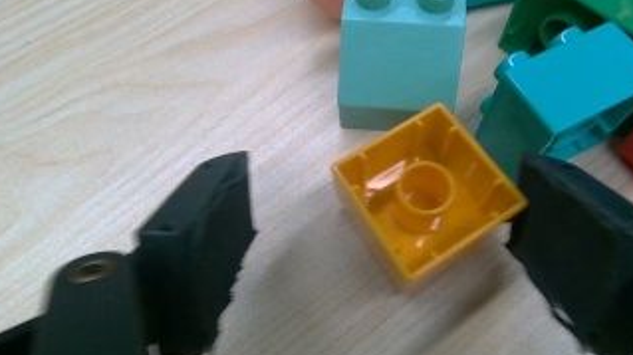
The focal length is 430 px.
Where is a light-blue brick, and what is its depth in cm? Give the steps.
Pixel: (403, 46)
Endpoints: (339, 47), (462, 52)
Apparent size = √((462 − 339)² + (52 − 47)²) = 123 px
Physical size ≈ 3.2 cm
Depth = focal length × physical size / apparent size = 430 × 3.2 / 123 = 11.2 cm
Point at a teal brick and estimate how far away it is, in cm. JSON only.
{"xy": [570, 88], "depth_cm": 9.6}
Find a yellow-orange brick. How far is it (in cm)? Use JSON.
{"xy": [423, 191], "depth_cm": 9.3}
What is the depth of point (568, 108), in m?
0.094
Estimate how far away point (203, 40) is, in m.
0.148
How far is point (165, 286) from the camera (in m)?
0.066
